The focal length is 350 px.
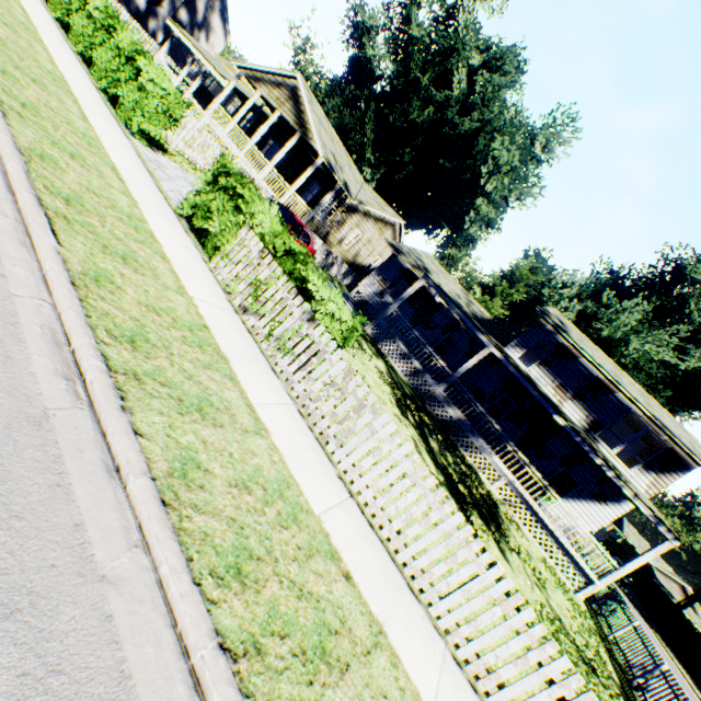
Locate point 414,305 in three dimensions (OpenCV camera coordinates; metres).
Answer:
(4.38, -3.11, 23.98)

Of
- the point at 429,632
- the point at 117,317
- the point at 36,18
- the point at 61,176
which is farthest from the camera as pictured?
the point at 36,18

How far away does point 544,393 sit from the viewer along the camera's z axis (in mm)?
18438

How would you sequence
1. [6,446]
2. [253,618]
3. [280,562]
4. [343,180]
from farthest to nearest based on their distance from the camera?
[343,180]
[280,562]
[253,618]
[6,446]

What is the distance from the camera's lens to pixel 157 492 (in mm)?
2928

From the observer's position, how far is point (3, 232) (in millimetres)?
3742

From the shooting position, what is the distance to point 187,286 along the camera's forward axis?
19.7 ft

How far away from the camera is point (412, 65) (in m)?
43.4

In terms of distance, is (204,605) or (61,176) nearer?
(204,605)

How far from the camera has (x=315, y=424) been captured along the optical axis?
6438 millimetres

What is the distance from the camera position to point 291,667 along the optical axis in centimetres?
279

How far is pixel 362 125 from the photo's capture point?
50.2 m

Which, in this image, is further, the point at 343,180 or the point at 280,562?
the point at 343,180

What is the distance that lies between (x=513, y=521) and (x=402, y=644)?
1313 cm

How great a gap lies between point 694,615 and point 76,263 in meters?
90.0

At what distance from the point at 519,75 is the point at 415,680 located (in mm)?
67038

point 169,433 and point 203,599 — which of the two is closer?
point 203,599

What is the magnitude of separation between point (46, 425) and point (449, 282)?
26572 millimetres

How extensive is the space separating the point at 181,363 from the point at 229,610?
2760mm

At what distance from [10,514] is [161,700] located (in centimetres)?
148

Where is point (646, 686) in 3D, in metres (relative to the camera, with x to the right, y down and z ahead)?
(9.28, 10.51, 10.98)

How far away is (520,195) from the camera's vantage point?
48312 millimetres

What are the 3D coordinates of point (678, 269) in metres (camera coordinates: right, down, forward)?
(33.02, -8.10, 35.28)
